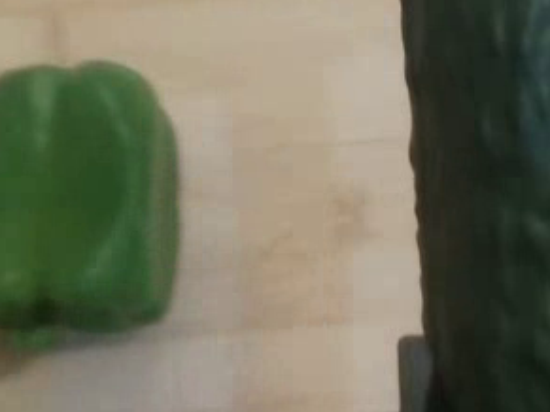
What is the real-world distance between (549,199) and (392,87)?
27.0 cm

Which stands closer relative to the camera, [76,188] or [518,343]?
[518,343]

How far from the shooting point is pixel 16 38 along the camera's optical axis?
403 mm

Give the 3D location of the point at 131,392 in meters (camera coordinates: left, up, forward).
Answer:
(0.047, -0.061, 0.379)

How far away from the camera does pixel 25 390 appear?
37.7 centimetres

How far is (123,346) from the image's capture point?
382 mm

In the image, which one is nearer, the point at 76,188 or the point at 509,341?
the point at 509,341

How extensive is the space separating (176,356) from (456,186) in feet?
0.82

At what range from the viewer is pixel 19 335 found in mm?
347

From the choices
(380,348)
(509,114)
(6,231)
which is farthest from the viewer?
(380,348)

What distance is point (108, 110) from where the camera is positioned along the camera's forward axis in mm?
338

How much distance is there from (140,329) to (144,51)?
0.321 feet

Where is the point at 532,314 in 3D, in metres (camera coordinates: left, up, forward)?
(-0.032, -0.013, 0.139)

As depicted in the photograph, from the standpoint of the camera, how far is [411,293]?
1.277 feet

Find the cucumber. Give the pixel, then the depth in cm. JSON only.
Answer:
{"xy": [533, 171], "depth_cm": 13.8}

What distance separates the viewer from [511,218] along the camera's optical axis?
0.14 m

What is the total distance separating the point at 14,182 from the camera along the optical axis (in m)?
0.33

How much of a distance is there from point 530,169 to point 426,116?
0.02 meters
